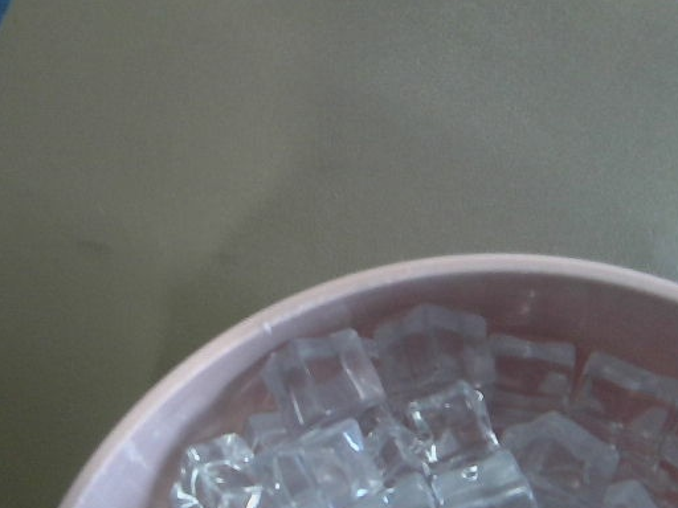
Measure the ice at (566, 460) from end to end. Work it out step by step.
True size ≈ 2.7 cm
Opposite edges: (540, 415), (594, 507)
Apparent size = √((594 − 540)² + (507 − 415)²) = 107 px
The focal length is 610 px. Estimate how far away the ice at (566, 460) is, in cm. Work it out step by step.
Depth = focal length × true size ÷ apparent size = 610 × 2.7 ÷ 107 = 15.4 cm
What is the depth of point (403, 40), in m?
0.21
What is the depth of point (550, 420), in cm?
16.6
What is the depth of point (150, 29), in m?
0.22
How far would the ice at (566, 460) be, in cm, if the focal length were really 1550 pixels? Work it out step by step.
Depth = focal length × true size ÷ apparent size = 1550 × 2.7 ÷ 107 = 39.1 cm
